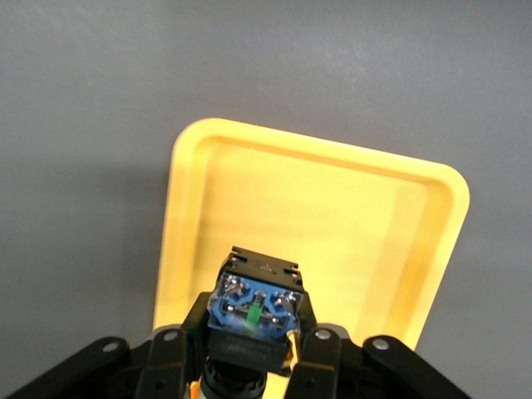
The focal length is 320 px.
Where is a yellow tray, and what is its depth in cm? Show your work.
Pixel: (368, 220)
Opposite edges: (165, 220), (450, 251)
Span in pixels = √((450 - 165)² + (251 - 220)²) = 287 px
Actual span ≈ 26.7 cm
Depth = focal length · actual span / span in pixels = 320 · 26.7 / 287 = 29.8 cm
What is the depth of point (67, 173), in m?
0.308
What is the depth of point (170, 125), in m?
0.295
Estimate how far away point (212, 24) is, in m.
0.273
